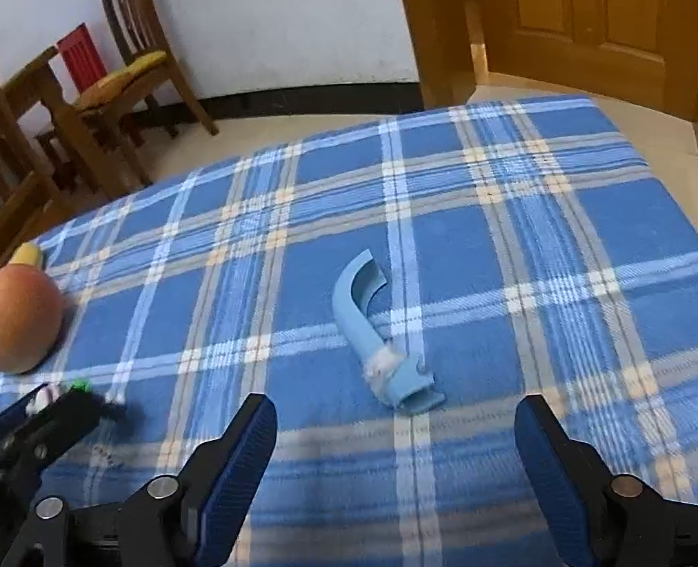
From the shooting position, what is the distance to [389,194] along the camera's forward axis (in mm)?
223

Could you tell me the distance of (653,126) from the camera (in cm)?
99.0

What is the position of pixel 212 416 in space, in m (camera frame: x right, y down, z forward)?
(-0.058, 0.055, 0.166)

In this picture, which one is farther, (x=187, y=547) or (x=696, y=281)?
(x=696, y=281)

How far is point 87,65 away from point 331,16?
4.464ft

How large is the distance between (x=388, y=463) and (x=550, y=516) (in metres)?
0.07

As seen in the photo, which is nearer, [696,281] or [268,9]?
[696,281]

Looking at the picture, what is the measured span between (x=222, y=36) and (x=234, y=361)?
161.7 cm

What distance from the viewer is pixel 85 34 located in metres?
1.50

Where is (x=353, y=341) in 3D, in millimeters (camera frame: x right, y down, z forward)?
(1, 21, 154)

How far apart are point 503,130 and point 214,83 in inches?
67.63

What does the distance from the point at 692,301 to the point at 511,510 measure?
112 millimetres

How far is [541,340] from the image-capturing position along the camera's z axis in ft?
0.48

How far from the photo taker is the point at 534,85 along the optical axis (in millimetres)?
1269

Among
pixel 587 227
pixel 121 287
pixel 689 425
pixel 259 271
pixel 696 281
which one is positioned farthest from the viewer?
pixel 121 287

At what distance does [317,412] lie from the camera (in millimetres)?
154

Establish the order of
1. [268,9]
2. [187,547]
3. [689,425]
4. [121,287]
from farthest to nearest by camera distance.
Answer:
[268,9] → [121,287] → [689,425] → [187,547]

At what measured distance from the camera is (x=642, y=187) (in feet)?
0.58

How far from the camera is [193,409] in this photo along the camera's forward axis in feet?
0.56

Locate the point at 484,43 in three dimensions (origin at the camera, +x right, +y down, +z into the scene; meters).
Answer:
(0.465, -0.876, 1.309)

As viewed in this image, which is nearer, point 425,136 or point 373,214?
point 373,214

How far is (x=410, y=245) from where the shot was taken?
7.67 inches

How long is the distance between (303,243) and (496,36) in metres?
1.44
